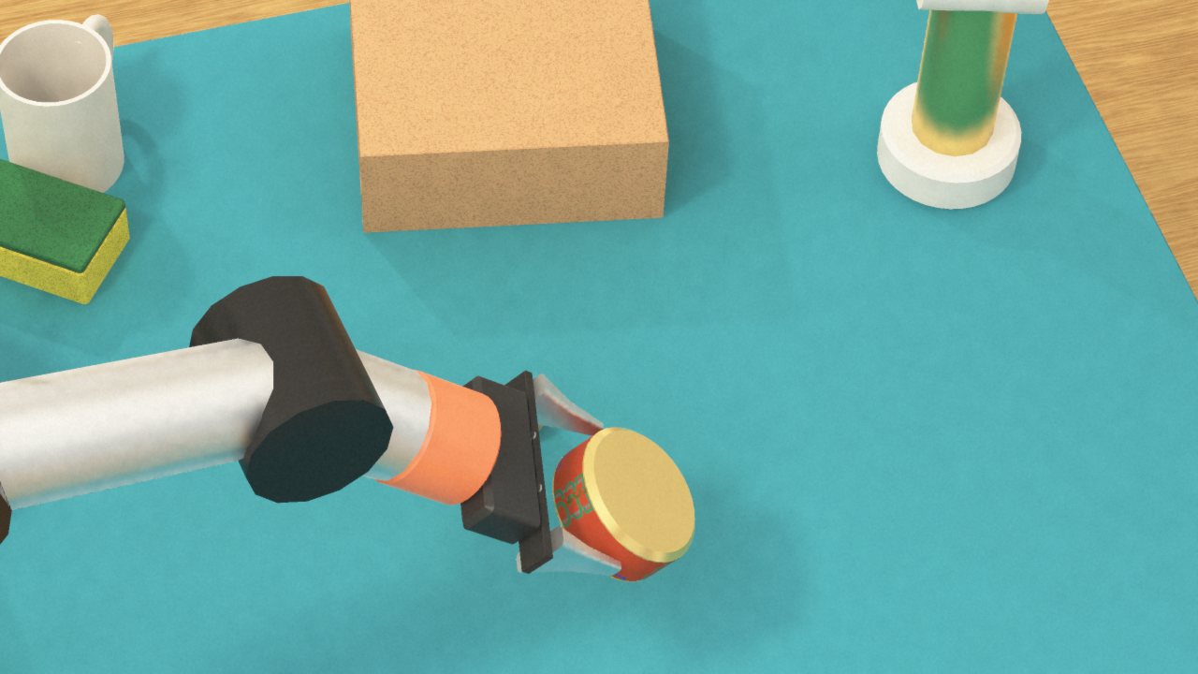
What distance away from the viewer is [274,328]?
1605 mm

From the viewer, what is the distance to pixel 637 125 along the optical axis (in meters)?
2.02

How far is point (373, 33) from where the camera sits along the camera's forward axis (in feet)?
6.77

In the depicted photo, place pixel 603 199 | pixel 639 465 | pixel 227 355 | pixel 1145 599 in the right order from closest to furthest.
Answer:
pixel 227 355, pixel 639 465, pixel 1145 599, pixel 603 199

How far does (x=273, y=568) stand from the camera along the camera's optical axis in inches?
74.63

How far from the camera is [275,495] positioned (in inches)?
63.76

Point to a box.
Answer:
[506, 112]

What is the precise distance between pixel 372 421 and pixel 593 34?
1.764 feet

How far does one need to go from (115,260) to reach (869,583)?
1.769 ft

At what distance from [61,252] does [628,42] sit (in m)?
0.40

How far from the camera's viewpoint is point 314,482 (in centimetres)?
162.5

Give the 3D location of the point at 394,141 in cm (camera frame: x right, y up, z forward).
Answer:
(-13.2, 12.6, 200.7)

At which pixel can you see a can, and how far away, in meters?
(625,502), 1.747 meters

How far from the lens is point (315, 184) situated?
82.07 inches

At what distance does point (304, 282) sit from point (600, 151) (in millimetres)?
423

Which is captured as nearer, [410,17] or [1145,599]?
[1145,599]

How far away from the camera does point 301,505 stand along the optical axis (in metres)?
1.93

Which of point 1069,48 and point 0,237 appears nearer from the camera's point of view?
point 0,237

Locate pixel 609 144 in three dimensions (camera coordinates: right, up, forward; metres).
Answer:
(0.007, 0.125, 2.013)
